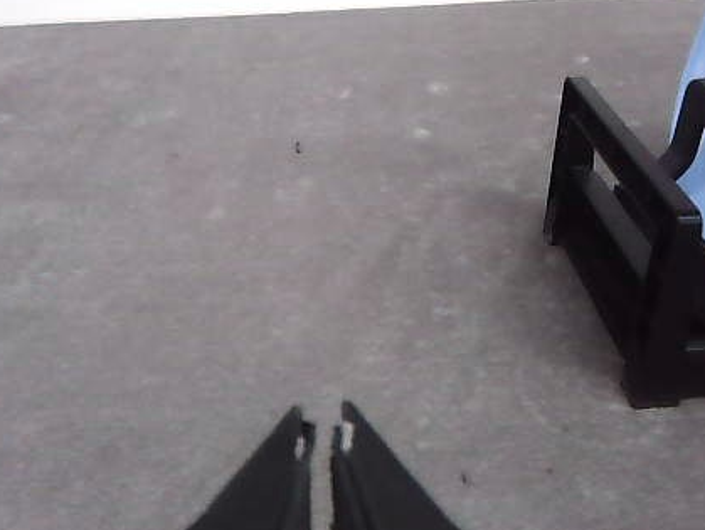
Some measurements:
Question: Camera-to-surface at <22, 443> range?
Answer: Roughly 28.0 centimeters

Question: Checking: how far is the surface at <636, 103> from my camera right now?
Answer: Roughly 50.3 centimeters

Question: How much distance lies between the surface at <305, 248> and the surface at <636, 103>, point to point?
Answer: Roughly 26.1 centimeters

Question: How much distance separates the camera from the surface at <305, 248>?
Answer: Roughly 37.9 centimeters

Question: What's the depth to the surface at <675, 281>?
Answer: Roughly 25.4 centimeters

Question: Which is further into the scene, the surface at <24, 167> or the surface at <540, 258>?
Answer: The surface at <24, 167>

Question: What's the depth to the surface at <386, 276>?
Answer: Roughly 35.7 centimeters

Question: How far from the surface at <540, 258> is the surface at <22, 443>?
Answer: Roughly 23.7 centimeters

